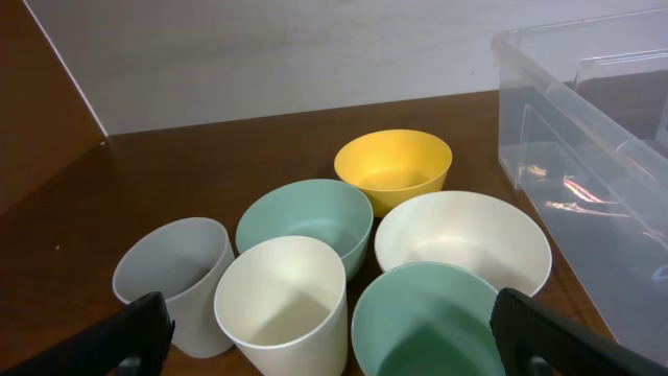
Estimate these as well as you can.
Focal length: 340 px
Turning the image 90 degrees clockwise, in which half would the container at pixel 582,104 land, top or bottom? Bottom
Which direction of camera yaw, left or right, would bring the container at pixel 582,104 closer to the middle of the image? Right
